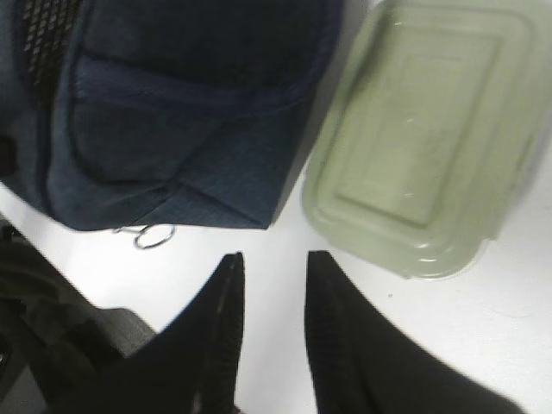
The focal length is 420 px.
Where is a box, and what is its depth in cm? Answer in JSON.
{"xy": [422, 147], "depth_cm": 20.7}
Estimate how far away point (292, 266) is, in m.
0.311
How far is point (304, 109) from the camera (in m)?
0.268
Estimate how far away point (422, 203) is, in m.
0.205
